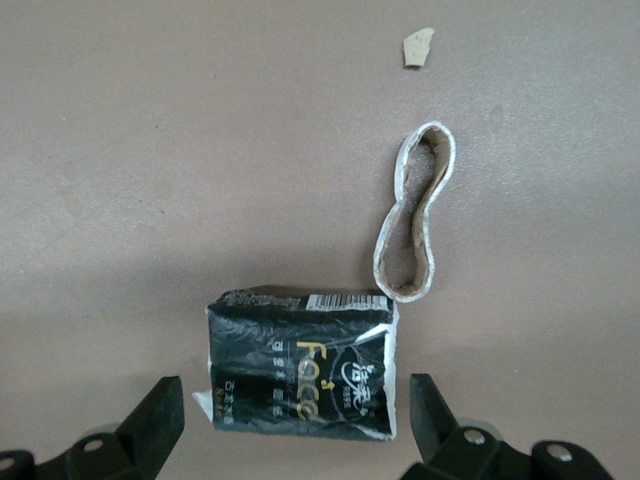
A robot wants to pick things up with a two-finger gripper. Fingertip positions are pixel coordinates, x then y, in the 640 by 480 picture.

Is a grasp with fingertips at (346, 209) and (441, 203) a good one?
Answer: No

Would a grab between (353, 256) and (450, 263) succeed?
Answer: Yes

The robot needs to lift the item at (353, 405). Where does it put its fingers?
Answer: [[206, 290], [411, 325]]

